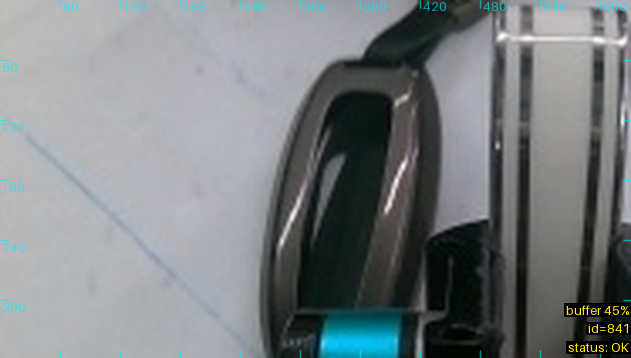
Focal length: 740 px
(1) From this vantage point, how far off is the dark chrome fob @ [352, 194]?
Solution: 186 millimetres.
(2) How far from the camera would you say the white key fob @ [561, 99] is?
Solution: 87 millimetres.
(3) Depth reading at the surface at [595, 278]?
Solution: 90 millimetres.
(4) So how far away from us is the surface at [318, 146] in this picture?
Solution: 192 millimetres.
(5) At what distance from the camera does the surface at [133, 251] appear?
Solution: 211 millimetres.
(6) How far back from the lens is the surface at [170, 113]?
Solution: 229 millimetres.
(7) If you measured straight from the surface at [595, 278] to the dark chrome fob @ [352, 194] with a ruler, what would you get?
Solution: 100 millimetres.
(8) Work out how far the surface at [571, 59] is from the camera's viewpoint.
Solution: 86 millimetres.
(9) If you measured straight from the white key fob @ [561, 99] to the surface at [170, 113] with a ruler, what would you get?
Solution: 159 millimetres.
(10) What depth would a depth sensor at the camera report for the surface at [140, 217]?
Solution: 216 millimetres.
